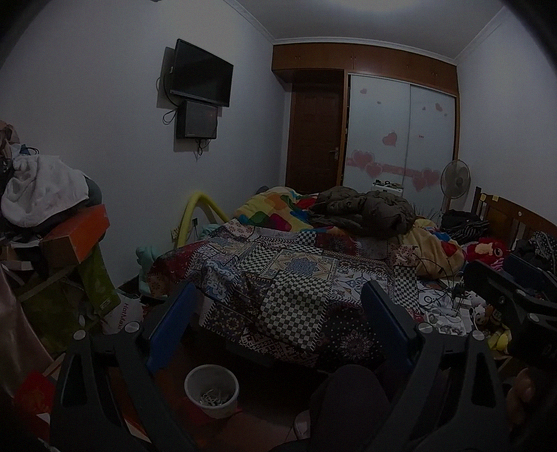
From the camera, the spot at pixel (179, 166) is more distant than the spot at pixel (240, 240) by 439 mm.
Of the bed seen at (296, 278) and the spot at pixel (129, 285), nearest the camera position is the bed seen at (296, 278).
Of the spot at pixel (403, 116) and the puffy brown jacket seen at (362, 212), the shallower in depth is the puffy brown jacket seen at (362, 212).
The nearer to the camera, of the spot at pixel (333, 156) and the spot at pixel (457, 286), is the spot at pixel (457, 286).
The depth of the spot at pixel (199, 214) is 1779 mm.
